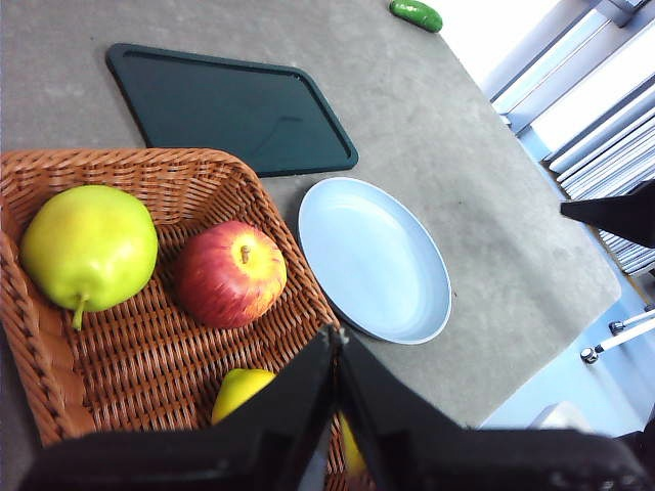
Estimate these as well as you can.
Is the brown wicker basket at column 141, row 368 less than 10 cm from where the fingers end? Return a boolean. false
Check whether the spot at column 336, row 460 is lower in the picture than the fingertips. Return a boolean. True.
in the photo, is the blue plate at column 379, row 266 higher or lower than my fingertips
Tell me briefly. The blue plate at column 379, row 266 is higher in the photo.
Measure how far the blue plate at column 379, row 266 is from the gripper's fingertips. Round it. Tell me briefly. Roughly 38 cm.
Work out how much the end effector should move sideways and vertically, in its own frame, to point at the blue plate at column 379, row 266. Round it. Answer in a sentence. To line the gripper up with the blue plate at column 379, row 266 in its own frame, it should move 5 cm right and 13 cm down.
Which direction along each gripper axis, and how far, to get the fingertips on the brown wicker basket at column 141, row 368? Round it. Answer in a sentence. It's 12 cm left, 11 cm down and 14 cm forward.
